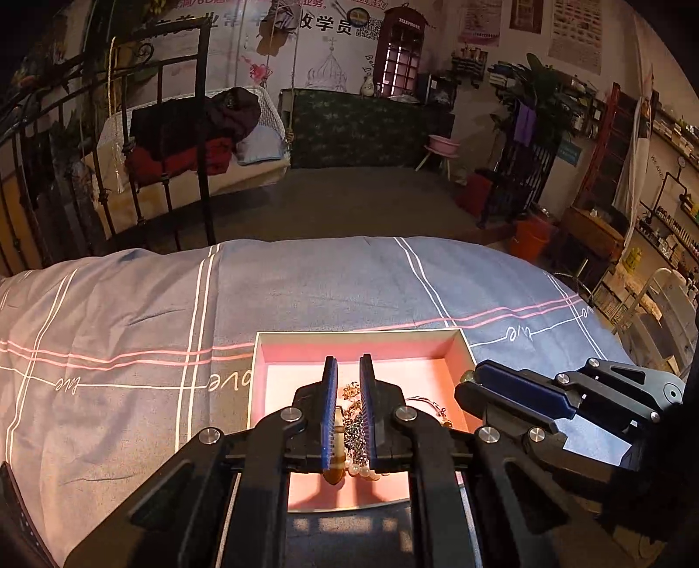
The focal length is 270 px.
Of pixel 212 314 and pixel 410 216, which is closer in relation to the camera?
pixel 212 314

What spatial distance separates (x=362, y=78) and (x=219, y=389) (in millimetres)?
3071

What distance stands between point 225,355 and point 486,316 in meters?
0.337

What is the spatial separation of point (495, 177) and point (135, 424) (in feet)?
7.226

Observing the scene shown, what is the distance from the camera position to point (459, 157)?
264.3 cm

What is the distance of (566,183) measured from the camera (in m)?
1.720

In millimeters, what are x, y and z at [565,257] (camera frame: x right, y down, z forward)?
(1863, -321, 1746)

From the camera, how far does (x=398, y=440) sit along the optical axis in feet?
0.234

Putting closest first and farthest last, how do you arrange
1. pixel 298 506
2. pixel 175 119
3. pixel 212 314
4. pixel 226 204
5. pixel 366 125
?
pixel 298 506 → pixel 212 314 → pixel 175 119 → pixel 226 204 → pixel 366 125

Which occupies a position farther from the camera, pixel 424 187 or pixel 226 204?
pixel 424 187

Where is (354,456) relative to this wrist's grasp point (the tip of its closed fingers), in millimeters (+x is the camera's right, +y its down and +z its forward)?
(4, 98, 62)

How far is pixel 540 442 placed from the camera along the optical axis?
7.0 cm

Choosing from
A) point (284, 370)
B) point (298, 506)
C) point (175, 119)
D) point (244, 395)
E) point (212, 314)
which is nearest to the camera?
point (298, 506)

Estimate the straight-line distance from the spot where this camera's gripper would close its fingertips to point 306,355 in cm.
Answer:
13.3

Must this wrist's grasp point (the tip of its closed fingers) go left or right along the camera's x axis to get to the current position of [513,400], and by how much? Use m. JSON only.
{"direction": "right", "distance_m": 0.084}

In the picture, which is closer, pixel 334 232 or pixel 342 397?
pixel 342 397

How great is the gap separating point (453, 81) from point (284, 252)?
10.962 feet

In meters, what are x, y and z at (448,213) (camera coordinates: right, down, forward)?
(0.757, -0.622, 1.893)

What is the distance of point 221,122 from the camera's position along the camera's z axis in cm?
111.2

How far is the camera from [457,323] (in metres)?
0.332

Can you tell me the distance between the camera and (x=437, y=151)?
7.801ft

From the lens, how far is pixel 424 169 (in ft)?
8.929

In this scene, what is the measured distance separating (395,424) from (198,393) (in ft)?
0.763

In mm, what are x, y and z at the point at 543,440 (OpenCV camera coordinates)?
(73, 55, 70)

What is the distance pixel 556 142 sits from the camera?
1622 mm

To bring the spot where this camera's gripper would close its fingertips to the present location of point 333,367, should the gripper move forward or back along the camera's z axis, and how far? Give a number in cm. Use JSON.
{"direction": "back", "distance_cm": 2.0}

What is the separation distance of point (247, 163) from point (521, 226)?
6.447ft
